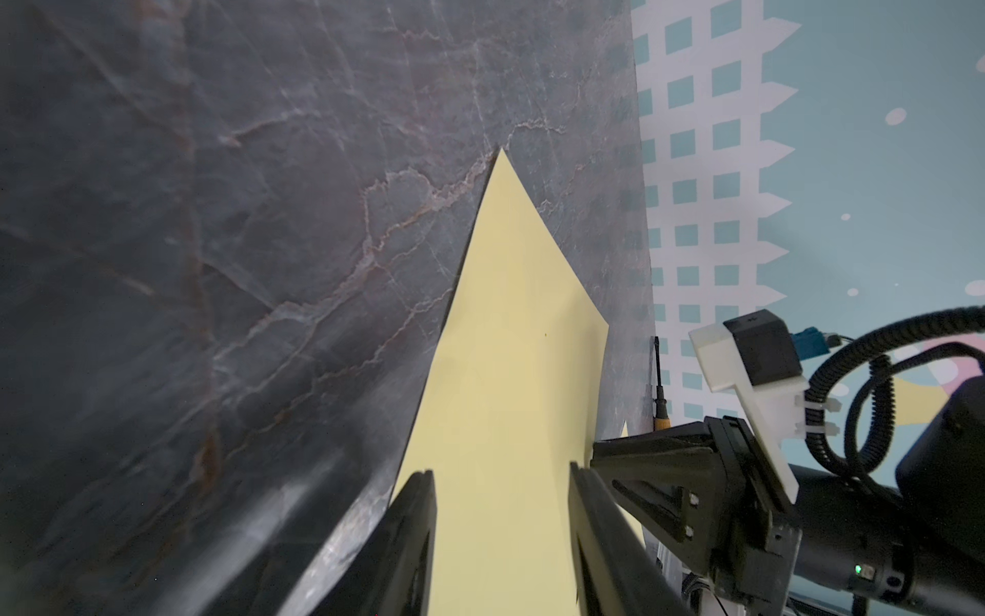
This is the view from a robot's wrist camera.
aligned with the yellow paper @ (504, 424) within 10mm?
no

I need the approach-axis distance from the fingertips to the yellow paper @ (504, 424).
54mm

